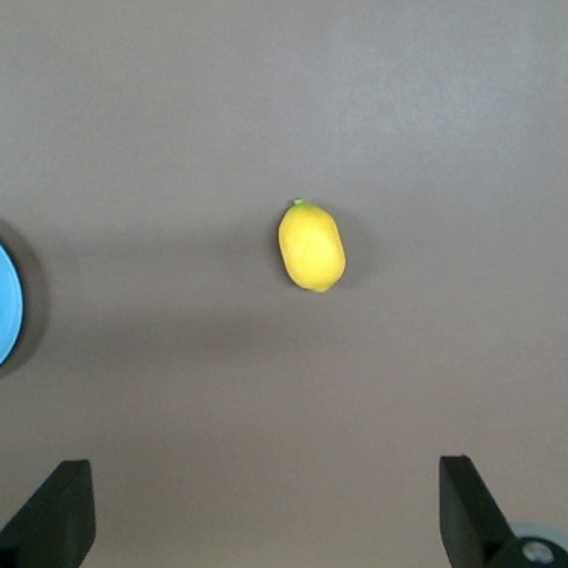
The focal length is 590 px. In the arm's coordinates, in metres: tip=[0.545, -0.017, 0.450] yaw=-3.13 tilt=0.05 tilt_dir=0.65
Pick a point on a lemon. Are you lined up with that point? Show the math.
Lemon: at (311, 247)
Going straight down, the gripper lands at: (307, 254)
Offset right in the picture ≈ 0.003 m
Offset up in the picture ≈ 0.006 m
Picture right, in the arm's axes = (cos(yaw), sin(yaw)) = (cos(-3.13), sin(-3.13)) = (-1.000, -0.012)
Picture up, in the arm's axes = (-sin(yaw), cos(yaw)) = (0.012, -1.000)
Move = offset right × picture right + offset up × picture up = 0.003 × (-1.000, -0.012) + 0.006 × (0.012, -1.000) = (-0.003, -0.006) m
Goal = tip + move = (0.545, -0.017) + (-0.003, -0.006) = (0.542, -0.023) m
Distance to move = √((-0.003)² + (-0.006)²) = 0.007 m
Lined up (within 0.02 m)? 0.007 < 0.02, so yes
